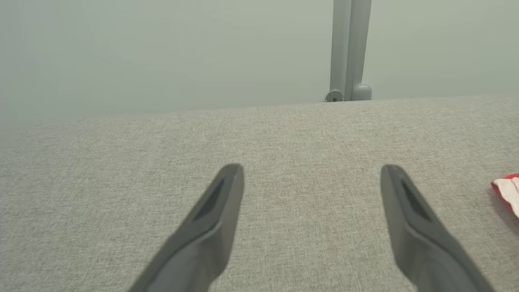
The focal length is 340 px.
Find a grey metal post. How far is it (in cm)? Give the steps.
Position in the image: (350, 6)
Edges: (333, 7), (371, 9)
Size in the image = sqrt((371 - 333)**2 + (9 - 7)**2) = 38 px
Physical size ~ 7.1 cm
Distance = focal length * physical size / size in the image = 340 * 7.1 / 38 = 63.5 cm
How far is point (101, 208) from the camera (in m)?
0.23
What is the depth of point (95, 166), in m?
0.27
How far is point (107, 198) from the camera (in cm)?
23.9
